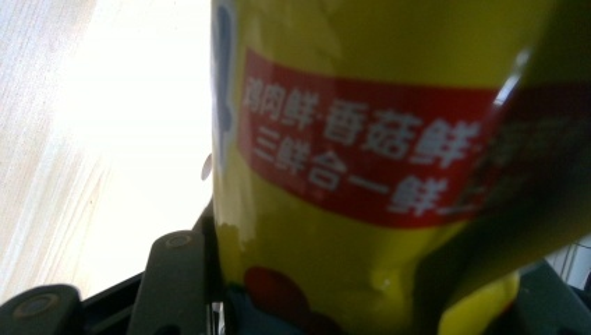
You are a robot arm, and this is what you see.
The depth of point column 343, row 313 is sixty-one millimetres.
Point column 109, row 50 lies at roughly two hundred twenty-four millimetres from the camera.
The depth of point column 45, row 92 is one hundred eighty-one millimetres.
The camera is separated from point column 197, row 170 by four hundred eighty-six millimetres.
